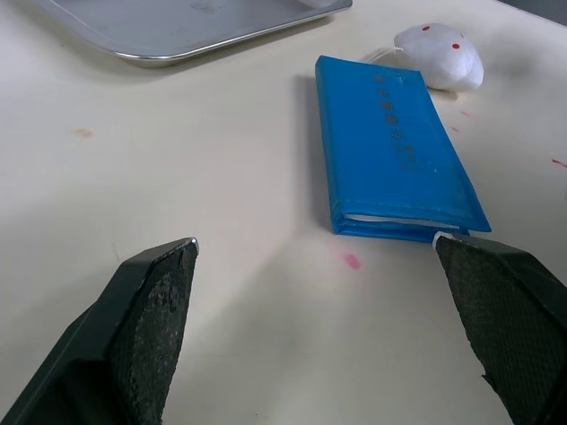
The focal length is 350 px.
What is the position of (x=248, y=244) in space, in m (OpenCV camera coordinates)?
(-0.017, 0.015, 0.172)

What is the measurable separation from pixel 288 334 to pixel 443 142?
16.1 cm

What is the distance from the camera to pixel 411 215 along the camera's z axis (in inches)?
6.91

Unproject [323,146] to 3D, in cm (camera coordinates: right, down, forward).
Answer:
(2.6, -4.4, 23.5)

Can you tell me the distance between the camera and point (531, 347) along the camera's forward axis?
6.5cm

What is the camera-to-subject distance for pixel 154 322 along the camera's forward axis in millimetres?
70

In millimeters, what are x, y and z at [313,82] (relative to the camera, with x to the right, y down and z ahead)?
(25, -108, 292)

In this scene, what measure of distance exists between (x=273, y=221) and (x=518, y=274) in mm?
128

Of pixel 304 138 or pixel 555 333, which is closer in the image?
pixel 555 333

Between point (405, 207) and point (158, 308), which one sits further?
point (405, 207)

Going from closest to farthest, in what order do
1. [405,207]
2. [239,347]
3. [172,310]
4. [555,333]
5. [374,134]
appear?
[555,333] → [172,310] → [239,347] → [405,207] → [374,134]

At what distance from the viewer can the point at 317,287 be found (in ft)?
0.536

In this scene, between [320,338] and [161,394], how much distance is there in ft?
0.288

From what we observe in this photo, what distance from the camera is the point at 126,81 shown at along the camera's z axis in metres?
0.240

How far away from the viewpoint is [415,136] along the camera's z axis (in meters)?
0.225

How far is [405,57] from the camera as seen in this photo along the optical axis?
1.046ft

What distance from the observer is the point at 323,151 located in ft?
0.759

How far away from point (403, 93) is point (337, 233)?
139 millimetres

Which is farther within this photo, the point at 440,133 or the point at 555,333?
the point at 440,133

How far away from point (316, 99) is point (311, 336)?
19.0cm

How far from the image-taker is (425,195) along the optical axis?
18.8 cm

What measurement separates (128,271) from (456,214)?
16.4 centimetres

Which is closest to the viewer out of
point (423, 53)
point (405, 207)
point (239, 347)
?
point (239, 347)
